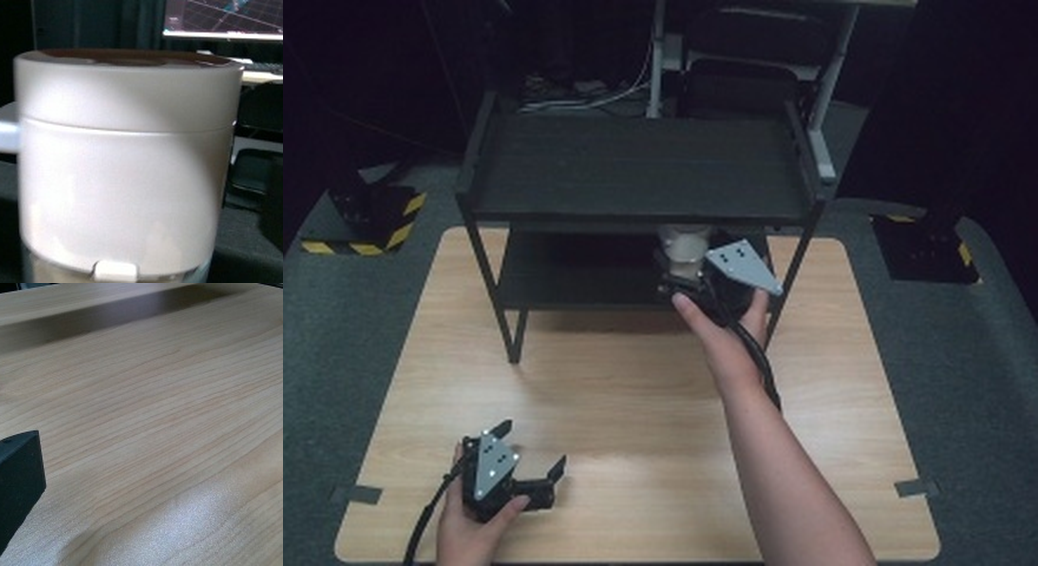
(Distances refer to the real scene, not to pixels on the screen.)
the spot at (168, 6) distance from the spot at (258, 22) ... 0.46 m
the spot at (179, 33) distance from the spot at (204, 36) ... 0.14 m
range to the spot at (168, 6) ... 1.80 m
the spot at (258, 22) camera distance ... 1.70 m
the spot at (179, 33) z distance from camera ... 1.81 m
the spot at (204, 36) depth (from camera) ... 1.76 m
